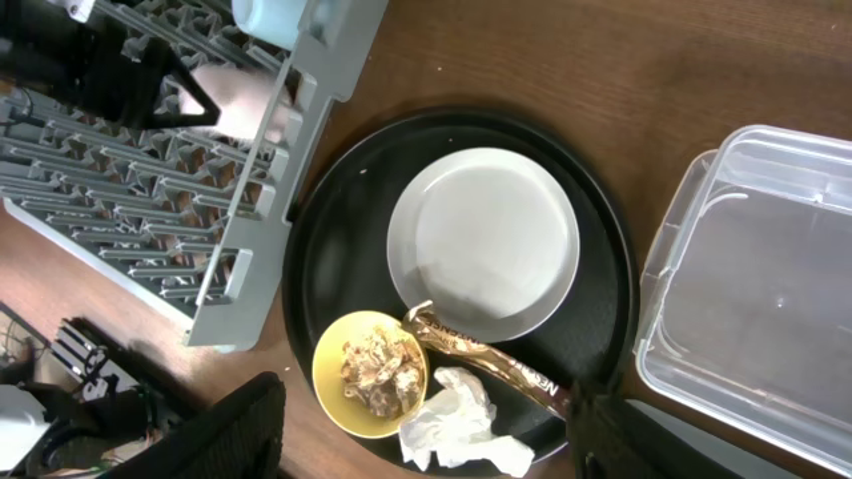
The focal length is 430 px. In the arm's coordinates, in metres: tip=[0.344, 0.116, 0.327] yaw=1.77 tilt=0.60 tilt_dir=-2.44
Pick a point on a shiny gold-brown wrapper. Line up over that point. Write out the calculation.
Shiny gold-brown wrapper: at (435, 337)
Spot straight below the gripper: (534, 306)
Offset right in the picture: about -0.086 m
Offset up in the picture: about -0.028 m
Picture right, in the arm's axes = (cos(yaw), sin(yaw)) = (cos(1.77), sin(1.77)) = (-0.198, 0.980)
Picture up, in the arm's axes = (-sin(yaw), cos(yaw)) = (-0.980, -0.198)
Move = offset right * picture right + offset up * picture up = -0.086 * (-0.198, 0.980) + (-0.028) * (-0.980, -0.198) = (0.044, -0.079) m
New position = tip + move = (0.344, 0.116) + (0.044, -0.079) = (0.388, 0.037) m
Distance to move = sqrt(0.044^2 + (-0.079)^2) = 0.090 m
Lined up before moving (within 0.02 m)? 0.090 >= 0.02, so no
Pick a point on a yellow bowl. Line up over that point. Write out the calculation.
Yellow bowl: at (350, 414)
Spot straight below the gripper: (534, 306)
Offset right in the picture: about -0.175 m
Offset up in the picture: about -0.109 m
Picture right, in the arm's axes = (cos(yaw), sin(yaw)) = (cos(1.77), sin(1.77)) = (-0.198, 0.980)
Picture up, in the arm's axes = (-sin(yaw), cos(yaw)) = (-0.980, -0.198)
Move = offset right * picture right + offset up * picture up = -0.175 * (-0.198, 0.980) + (-0.109) * (-0.980, -0.198) = (0.141, -0.150) m
New position = tip + move = (0.344, 0.116) + (0.141, -0.150) = (0.485, -0.034) m
Distance to move = sqrt(0.141^2 + (-0.150)^2) = 0.206 m
Lined up before moving (within 0.02 m)? 0.206 >= 0.02, so no
